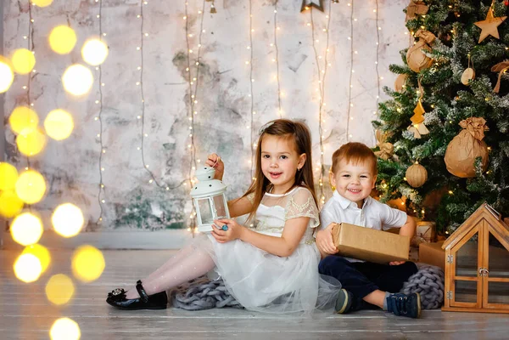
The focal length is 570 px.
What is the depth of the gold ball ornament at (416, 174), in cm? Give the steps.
Edge pixels: (423, 166), (408, 184)
Physical size ≈ 11.9 cm
Apparent size = √((423 - 408)² + (184 - 166)²) = 23 px
Depth = focal length · physical size / apparent size = 570 · 11.9 / 23 = 294.9 cm
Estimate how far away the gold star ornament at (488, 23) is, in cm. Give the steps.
Edge pixels: (478, 42), (506, 16)
Physical size ≈ 18.2 cm
Apparent size = √((506 - 478)² + (42 - 16)²) = 38 px
Depth = focal length · physical size / apparent size = 570 · 18.2 / 38 = 273.0 cm
